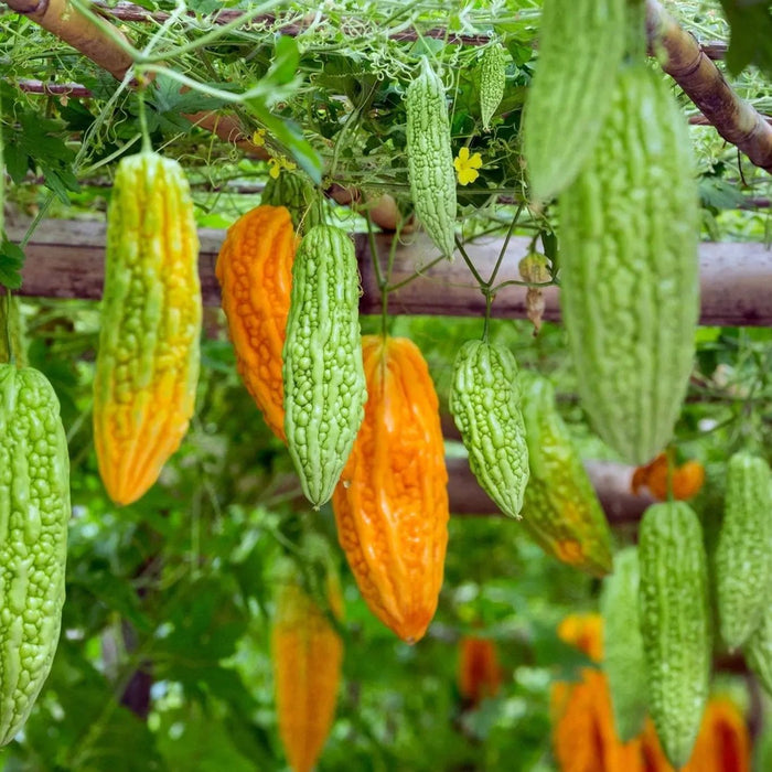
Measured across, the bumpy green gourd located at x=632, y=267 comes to 6.1 cm.
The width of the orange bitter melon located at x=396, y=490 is 7.5 cm.
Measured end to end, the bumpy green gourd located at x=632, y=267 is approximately 18.0 cm.
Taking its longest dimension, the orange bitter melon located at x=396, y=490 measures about 20.2 cm.
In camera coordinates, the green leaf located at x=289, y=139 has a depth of 89.8 cm.
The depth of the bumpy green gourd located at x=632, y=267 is 83.9 cm.
